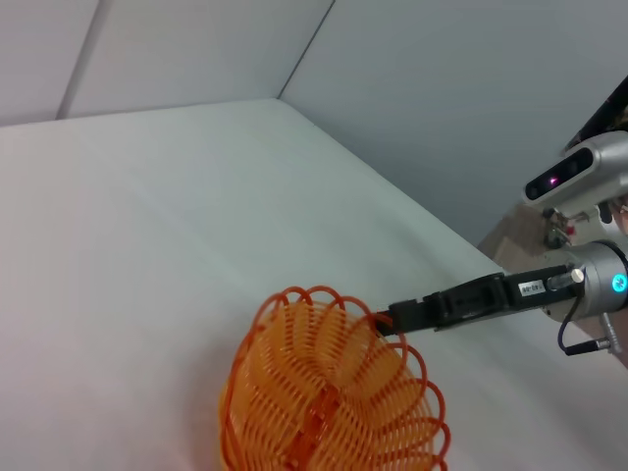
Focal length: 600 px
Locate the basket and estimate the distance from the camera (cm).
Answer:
(x=324, y=393), 39.1 centimetres
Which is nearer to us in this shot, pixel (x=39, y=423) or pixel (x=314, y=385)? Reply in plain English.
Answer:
Pixel (x=39, y=423) is closer to the camera.
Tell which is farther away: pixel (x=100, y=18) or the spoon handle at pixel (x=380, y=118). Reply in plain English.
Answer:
There isn't a spoon handle in this view.
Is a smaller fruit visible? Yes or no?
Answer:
No.
